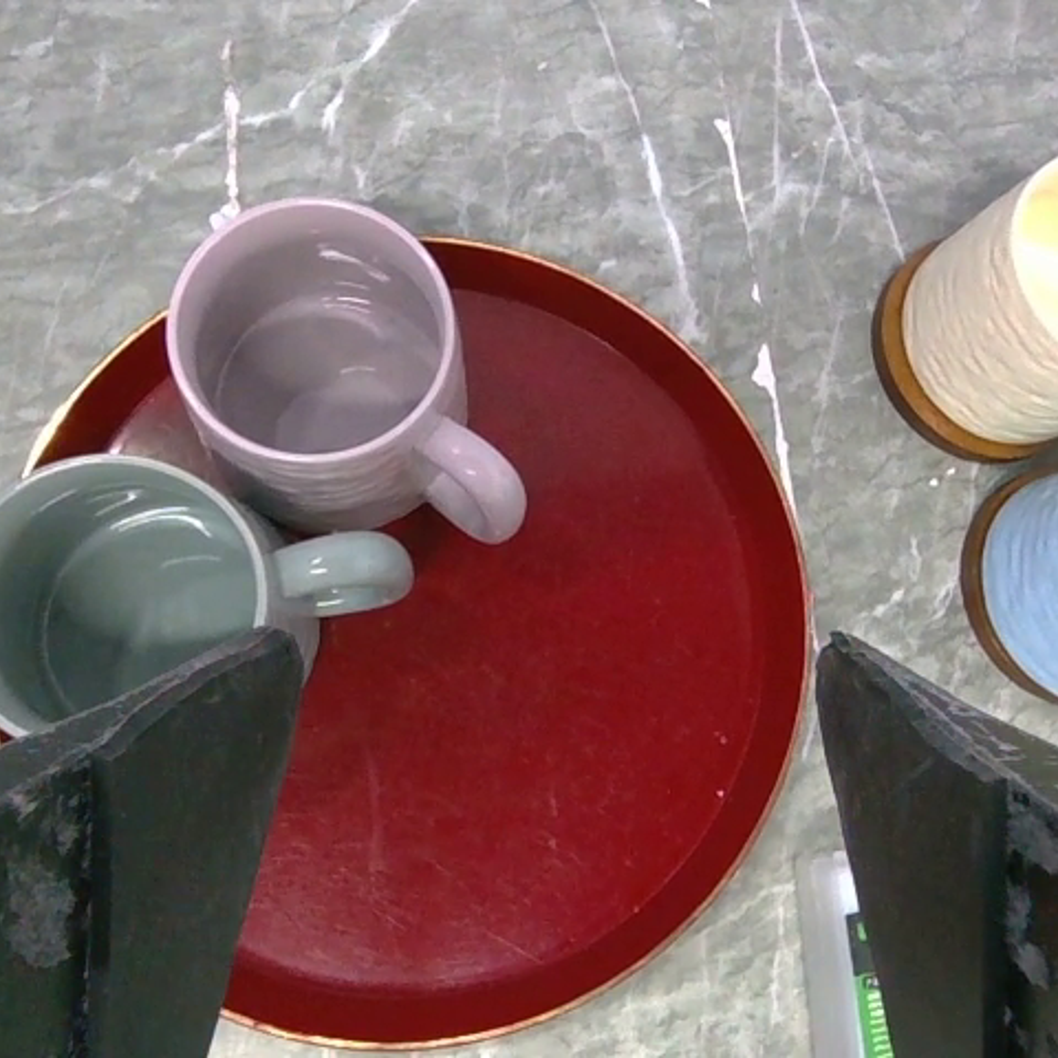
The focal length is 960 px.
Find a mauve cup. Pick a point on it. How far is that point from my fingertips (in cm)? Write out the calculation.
Where the fingertips would meet: at (553, 647), depth ~ 14.9 cm
Mauve cup: at (311, 325), depth ~ 38.0 cm
Forward = object depth - fingertip depth = 38.0 - 14.9 = 23.1 cm
Right of the fingertips ~ -10.6 cm
Down from the fingertips ~ -10.1 cm
Distance = sqrt(forward**2 + right**2 + down**2) = sqrt(23.1**2 + (-10.6)**2 + (-10.1)**2) = 27.3 cm
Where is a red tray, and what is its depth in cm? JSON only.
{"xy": [552, 710], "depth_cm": 37.8}
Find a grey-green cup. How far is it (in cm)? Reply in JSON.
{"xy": [111, 567], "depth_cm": 34.6}
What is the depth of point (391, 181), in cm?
41.3
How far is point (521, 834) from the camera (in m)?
0.366
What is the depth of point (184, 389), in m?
0.292
